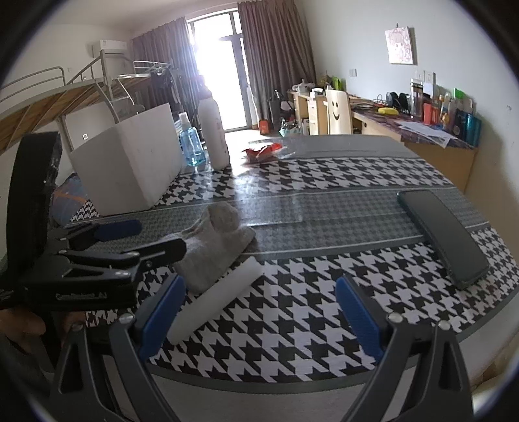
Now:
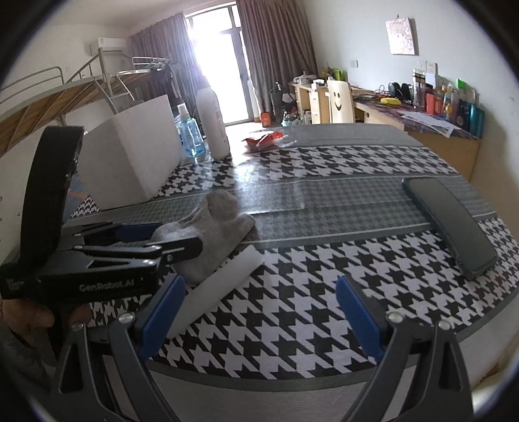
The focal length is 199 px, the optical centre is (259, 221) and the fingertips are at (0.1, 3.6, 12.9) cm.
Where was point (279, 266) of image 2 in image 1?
[278, 276]
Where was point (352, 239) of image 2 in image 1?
[348, 251]
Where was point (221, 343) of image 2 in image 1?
[224, 349]
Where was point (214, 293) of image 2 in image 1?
[216, 302]
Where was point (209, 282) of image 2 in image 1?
[212, 292]
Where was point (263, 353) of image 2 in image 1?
[264, 359]
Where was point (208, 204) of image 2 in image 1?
[210, 215]
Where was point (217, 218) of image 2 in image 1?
[219, 229]
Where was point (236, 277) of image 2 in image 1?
[237, 286]
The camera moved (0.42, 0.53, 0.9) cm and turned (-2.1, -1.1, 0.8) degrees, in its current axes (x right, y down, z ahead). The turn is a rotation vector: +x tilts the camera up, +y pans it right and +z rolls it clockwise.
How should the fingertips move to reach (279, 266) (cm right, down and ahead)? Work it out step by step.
Match in image 1: (278, 276)
Lens distortion: small
With the camera's turn undone = (278, 276) rotated by (2.1, 1.1, -0.8) degrees = (282, 268)
Parallax in x = 282 - 279 = 3 px, too small to triangulate
Depth by eye ≈ 16.5 cm
Right of the camera = (x - centre x) · depth / focal length = (279 - 259) · 16.5 / 199 = 1.7 cm
Down from the camera = (y - centre y) · depth / focal length = (266 - 221) · 16.5 / 199 = 3.7 cm
From the fingertips = (right, down, depth) - fingertips = (1.7, 3.7, 16.5) - (0.1, 3.6, 12.9) = (1.6, 0.1, 3.6) cm
Is that point where the fingertips would close? no
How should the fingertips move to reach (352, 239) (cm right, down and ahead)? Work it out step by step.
Match in image 1: (348, 251)
Lens distortion: small
With the camera's turn undone = (348, 251) rotated by (2.1, 1.1, -0.8) degrees = (353, 243)
Parallax in y = 243 - 239 = 4 px, too small to triangulate
Depth by eye ≈ 17.1 cm
Right of the camera ≈ 8.7 cm
Down from the camera ≈ 1.7 cm
From the fingertips = (right, down, depth) - fingertips = (8.7, 1.7, 17.1) - (0.1, 3.6, 12.9) = (8.6, -1.9, 4.2) cm
Is that point where the fingertips would close? no
